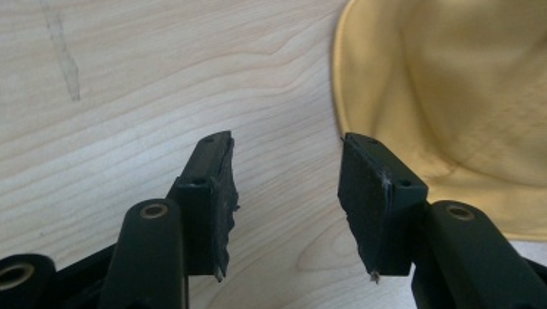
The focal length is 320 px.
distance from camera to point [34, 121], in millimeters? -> About 176 millimeters from the camera.
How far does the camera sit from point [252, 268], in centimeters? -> Around 15.7 centimeters.
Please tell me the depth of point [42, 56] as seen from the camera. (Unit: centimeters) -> Its depth is about 19.2 centimeters.
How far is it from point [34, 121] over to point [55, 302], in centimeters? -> It's about 16.0 centimeters.
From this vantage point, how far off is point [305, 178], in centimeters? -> It's about 17.5 centimeters away.
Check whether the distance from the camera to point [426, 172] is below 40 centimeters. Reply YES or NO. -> YES.
